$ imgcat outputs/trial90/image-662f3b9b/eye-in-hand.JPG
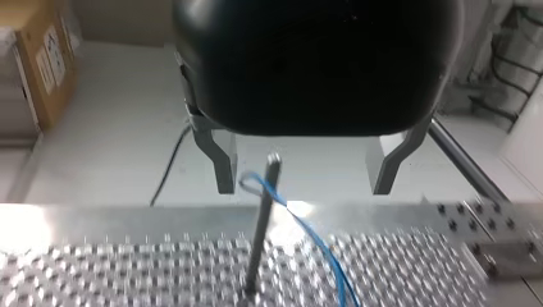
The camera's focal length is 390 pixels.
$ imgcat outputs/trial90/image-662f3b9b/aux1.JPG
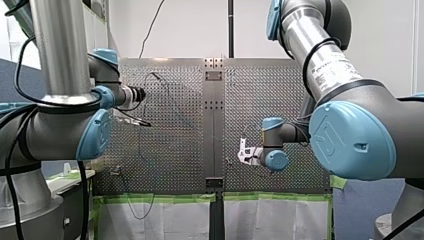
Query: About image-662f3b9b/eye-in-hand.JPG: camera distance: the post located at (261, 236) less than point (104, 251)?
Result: yes
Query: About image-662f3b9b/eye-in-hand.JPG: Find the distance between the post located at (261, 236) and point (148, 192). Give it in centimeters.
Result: distance from the post located at (261, 236) to point (148, 192) is roughly 113.2cm
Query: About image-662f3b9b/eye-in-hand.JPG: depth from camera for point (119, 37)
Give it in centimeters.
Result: From the lens, point (119, 37) is about 217.2cm away.
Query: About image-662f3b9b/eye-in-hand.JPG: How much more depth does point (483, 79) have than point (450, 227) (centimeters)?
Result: From the viewpoint, point (483, 79) is farther than point (450, 227) by approximately 173.5cm.
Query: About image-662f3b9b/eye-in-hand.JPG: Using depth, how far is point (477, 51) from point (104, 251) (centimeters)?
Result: The 3D distance between point (477, 51) and point (104, 251) comes to 223.4cm.
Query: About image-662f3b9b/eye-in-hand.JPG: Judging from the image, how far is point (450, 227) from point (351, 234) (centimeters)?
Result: The 3D distance between point (450, 227) and point (351, 234) comes to 14.0cm.
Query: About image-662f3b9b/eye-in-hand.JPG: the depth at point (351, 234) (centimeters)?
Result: The distance from the camera to point (351, 234) is 46.5cm.
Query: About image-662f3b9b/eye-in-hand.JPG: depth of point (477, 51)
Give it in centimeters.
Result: The distance between the lens and point (477, 51) is 210.4cm.
